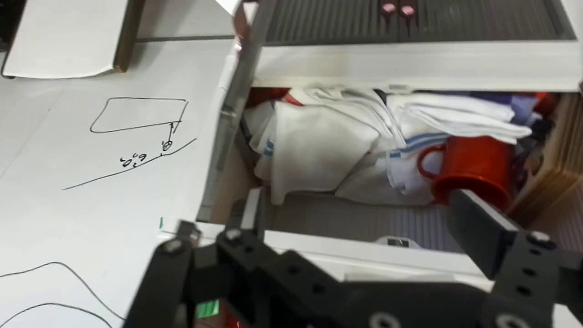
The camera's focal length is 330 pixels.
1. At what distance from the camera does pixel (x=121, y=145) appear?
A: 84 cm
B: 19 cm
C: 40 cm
A
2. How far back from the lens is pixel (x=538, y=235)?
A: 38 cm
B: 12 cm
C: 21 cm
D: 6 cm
B
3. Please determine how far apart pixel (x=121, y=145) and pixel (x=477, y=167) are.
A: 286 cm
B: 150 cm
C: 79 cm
C
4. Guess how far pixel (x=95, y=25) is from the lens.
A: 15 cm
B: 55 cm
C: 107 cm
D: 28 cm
C
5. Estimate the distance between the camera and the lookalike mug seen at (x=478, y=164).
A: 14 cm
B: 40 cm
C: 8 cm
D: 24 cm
B
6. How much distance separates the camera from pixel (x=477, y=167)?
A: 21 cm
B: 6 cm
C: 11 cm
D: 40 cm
D
